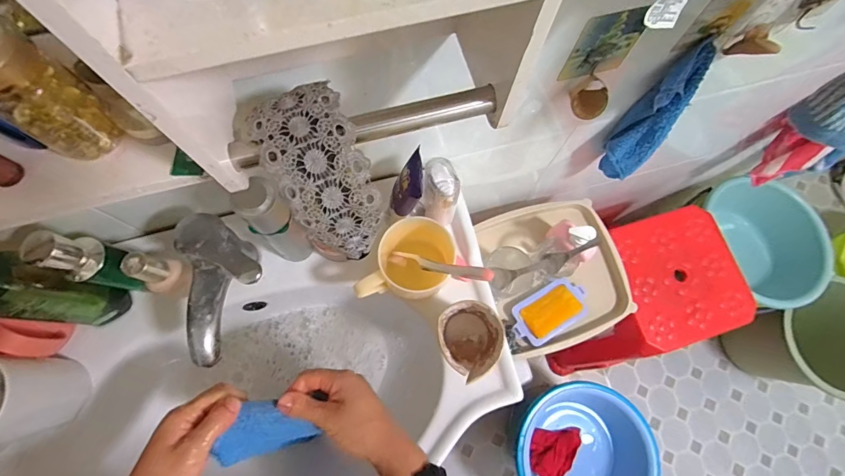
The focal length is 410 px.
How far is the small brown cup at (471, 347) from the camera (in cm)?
46.6
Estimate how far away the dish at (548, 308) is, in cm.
72.4
